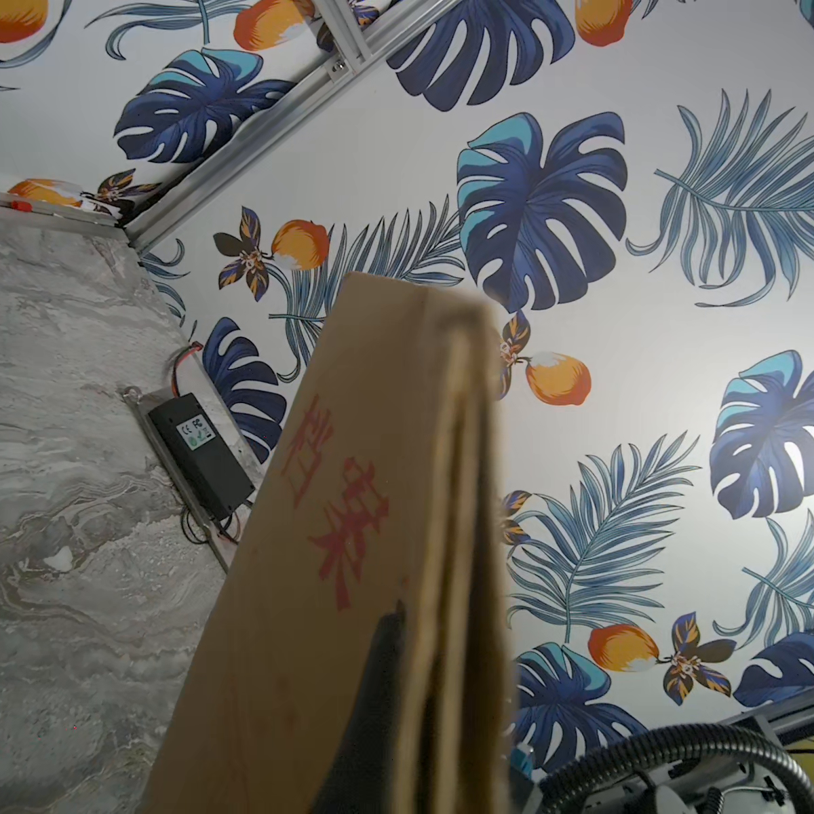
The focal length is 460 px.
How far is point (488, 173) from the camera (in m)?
0.613
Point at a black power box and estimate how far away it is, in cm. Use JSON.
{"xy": [200, 450], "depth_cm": 52.4}
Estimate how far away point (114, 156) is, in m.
0.557
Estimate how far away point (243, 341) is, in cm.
70.9
